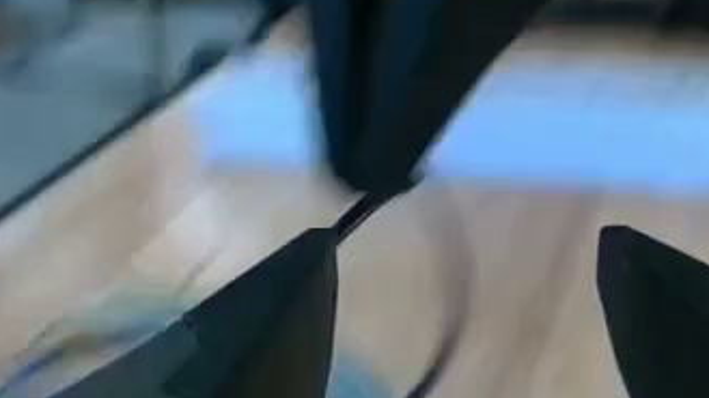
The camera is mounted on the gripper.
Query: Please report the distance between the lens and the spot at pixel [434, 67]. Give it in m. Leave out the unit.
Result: 0.121
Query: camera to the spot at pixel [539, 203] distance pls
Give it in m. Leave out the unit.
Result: 0.368
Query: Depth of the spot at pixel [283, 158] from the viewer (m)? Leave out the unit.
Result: 0.425
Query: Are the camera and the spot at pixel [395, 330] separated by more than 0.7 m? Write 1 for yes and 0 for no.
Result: 0
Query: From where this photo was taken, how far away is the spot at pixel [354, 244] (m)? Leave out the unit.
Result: 0.359
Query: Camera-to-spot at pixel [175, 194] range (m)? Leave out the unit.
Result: 0.413
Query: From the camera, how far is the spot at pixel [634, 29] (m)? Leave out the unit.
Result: 0.530
